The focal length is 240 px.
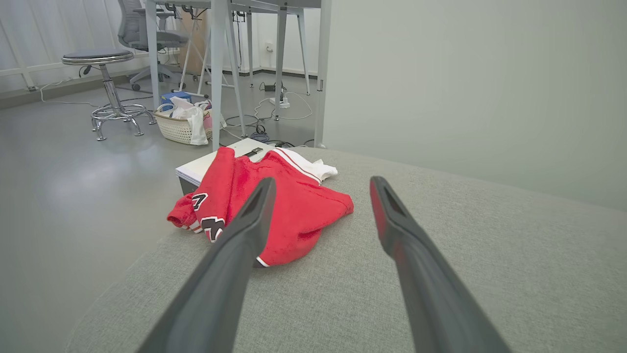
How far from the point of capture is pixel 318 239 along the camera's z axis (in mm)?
300

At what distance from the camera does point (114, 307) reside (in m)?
0.236

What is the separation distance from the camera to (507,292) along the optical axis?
0.240 m

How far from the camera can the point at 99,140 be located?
1.381 m

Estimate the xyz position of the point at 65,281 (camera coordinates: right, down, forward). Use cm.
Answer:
(-70.7, 32.3, 63.9)

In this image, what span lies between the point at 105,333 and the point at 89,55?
5.110 feet

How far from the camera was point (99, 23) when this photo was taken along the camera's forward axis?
7.056 feet

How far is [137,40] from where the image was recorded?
204.4cm

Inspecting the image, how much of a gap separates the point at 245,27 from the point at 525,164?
2535 millimetres

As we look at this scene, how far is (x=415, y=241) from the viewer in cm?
7.1

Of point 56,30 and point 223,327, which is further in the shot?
point 56,30

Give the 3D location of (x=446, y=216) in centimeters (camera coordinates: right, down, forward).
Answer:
(19.1, 6.9, 33.9)

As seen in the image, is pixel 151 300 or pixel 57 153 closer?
pixel 151 300

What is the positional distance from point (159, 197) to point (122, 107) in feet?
2.766

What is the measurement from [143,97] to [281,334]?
2.465 m

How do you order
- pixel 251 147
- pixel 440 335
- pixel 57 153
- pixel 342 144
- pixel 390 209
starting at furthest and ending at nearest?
pixel 57 153
pixel 251 147
pixel 342 144
pixel 390 209
pixel 440 335

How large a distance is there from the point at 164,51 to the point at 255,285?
2.825m

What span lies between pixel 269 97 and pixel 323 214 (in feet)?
6.872

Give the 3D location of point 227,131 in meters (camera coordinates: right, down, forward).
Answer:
(-0.535, -0.229, 1.484)

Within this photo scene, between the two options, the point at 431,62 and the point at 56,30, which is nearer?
the point at 431,62

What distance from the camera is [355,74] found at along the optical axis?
67.5cm

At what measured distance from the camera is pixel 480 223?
0.327 meters

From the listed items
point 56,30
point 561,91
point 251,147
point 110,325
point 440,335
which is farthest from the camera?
point 56,30
